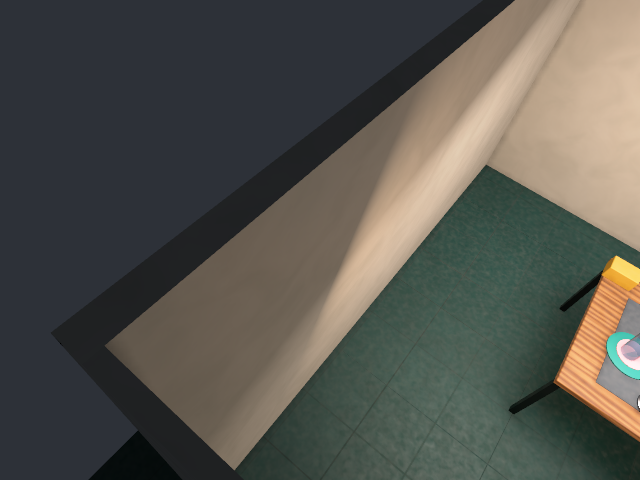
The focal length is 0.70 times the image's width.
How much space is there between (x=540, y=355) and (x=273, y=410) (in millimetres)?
2372

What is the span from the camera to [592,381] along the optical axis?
2988mm

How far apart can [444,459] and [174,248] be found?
3026mm

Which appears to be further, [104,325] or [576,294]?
[576,294]

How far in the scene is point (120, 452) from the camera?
3.09m

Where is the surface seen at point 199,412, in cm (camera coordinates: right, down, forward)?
(-44.7, 63.9, 167.5)

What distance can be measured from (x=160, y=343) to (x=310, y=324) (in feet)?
4.43

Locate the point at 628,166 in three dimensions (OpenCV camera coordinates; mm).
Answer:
(2899, -691, 4248)

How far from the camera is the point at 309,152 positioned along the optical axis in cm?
128.0

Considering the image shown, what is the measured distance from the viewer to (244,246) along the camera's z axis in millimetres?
1164

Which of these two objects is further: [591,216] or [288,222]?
[591,216]

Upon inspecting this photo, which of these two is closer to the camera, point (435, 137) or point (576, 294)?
point (435, 137)

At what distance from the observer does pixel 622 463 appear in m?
3.43

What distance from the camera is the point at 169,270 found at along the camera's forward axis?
101.2 cm

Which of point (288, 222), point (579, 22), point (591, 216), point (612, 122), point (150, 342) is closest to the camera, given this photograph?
point (150, 342)

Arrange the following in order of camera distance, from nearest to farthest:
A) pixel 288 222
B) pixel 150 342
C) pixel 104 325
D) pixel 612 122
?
pixel 104 325 → pixel 150 342 → pixel 288 222 → pixel 612 122

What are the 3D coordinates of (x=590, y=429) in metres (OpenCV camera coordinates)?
(2.126, 1.489, 3.553)

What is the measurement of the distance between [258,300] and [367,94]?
2.497 ft

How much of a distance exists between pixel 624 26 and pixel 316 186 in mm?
3686

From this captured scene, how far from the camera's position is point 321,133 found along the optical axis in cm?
133.2

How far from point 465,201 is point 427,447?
2567 mm

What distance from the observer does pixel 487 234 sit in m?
4.60

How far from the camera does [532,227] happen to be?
472.4cm
